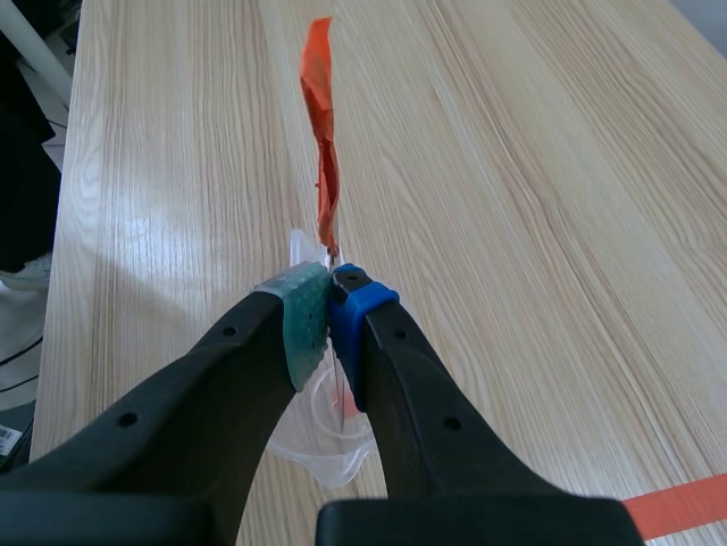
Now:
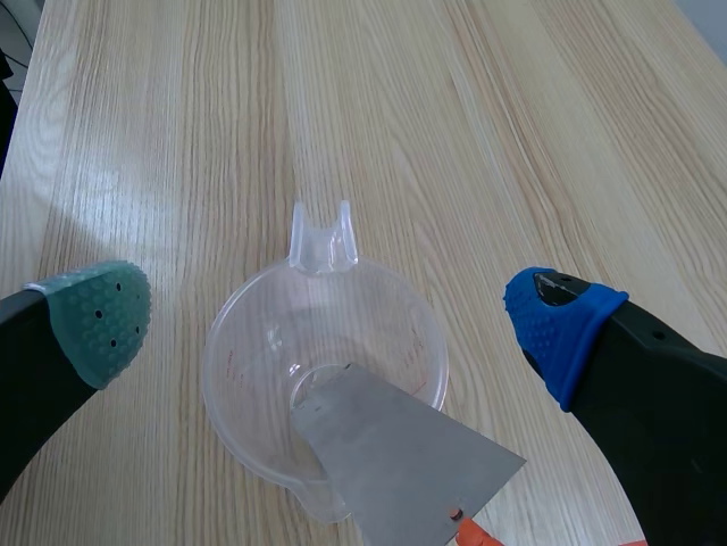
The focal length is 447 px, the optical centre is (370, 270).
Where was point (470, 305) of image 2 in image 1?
[465, 299]
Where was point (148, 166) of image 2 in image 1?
[172, 209]
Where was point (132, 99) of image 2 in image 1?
[153, 151]
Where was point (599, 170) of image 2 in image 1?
[580, 157]
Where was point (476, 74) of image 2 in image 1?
[457, 83]
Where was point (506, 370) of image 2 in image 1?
[501, 354]
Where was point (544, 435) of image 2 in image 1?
[541, 409]
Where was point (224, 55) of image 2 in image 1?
[227, 99]
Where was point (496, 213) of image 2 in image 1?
[484, 211]
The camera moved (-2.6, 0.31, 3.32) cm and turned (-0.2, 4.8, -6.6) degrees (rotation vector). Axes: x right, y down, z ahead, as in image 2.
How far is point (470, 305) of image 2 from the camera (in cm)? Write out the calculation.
In image 1: (465, 299)
Lens distortion: small
With the camera's turn undone = (465, 299) rotated by (0.2, -4.8, 6.6) degrees = (423, 305)
Shift in x = 423 - 470 = -47 px
Pixels from centre = 423 - 370 = 53 px
Depth = (focal length * move right - pixels from centre * move ahead) / shift = (447 * (-2.6) - 53 * 3.32) / (-47) = (-1162.2 - 175.96) / (-47) = -1338.16 / (-47) = 28.5 cm
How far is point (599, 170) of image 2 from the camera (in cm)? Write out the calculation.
In image 1: (580, 157)
Lens distortion: small
With the camera's turn undone = (580, 157) rotated by (0.2, -4.8, 6.6) degrees = (547, 181)
Shift in x = 547 - 599 = -52 px
Pixels from centre = 547 - 370 = 177 px
Depth = (focal length * move right - pixels from centre * move ahead) / shift = (447 * (-2.6) - 177 * 3.32) / (-52) = (-1162.2 - 587.64) / (-52) = -1749.84 / (-52) = 33.7 cm
